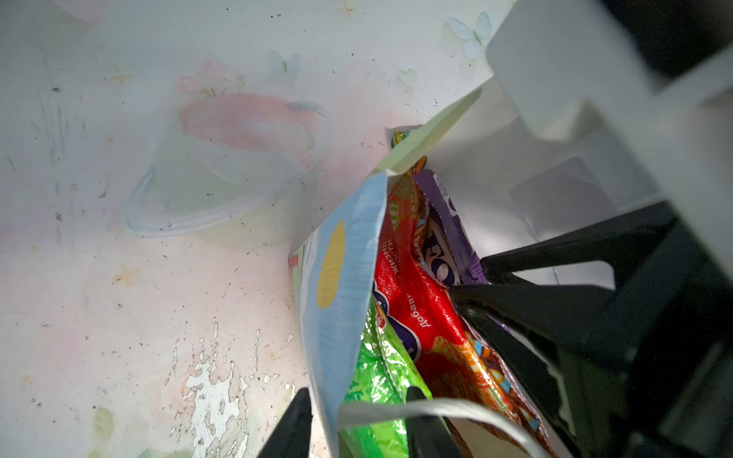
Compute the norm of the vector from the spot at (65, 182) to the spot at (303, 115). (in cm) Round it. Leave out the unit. 27
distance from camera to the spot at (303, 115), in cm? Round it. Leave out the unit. 35
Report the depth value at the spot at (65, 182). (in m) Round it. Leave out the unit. 0.27
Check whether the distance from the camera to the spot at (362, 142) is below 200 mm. no
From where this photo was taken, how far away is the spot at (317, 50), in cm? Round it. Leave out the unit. 38
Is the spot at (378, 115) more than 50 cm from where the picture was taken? no
